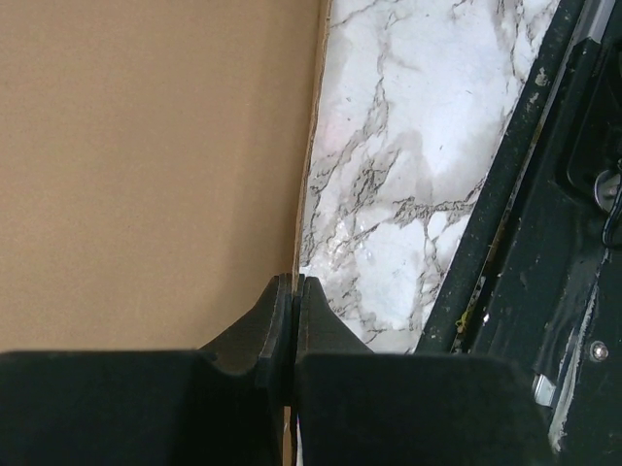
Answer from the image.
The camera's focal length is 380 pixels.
Prompt: The spot at pixel (298,51) closer than the spot at pixel (607,255)? Return a boolean.
Response: True

Prompt: what depth is the spot at pixel (482,276) at
Response: 22.8 cm.

Prompt: How far into the scene is the spot at pixel (557,124), counting from the camera?
Response: 24.1 cm.

